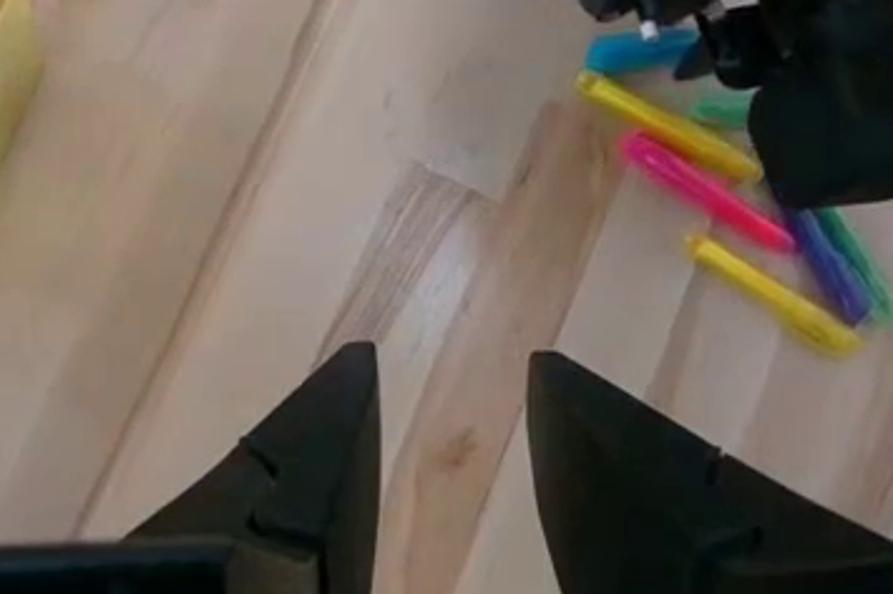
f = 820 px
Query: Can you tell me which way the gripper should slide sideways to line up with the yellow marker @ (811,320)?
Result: right
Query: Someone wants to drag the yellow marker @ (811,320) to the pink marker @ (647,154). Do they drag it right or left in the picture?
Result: left
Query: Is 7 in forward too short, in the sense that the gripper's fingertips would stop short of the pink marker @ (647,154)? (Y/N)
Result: Y
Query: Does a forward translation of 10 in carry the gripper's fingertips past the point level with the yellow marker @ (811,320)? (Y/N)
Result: Y
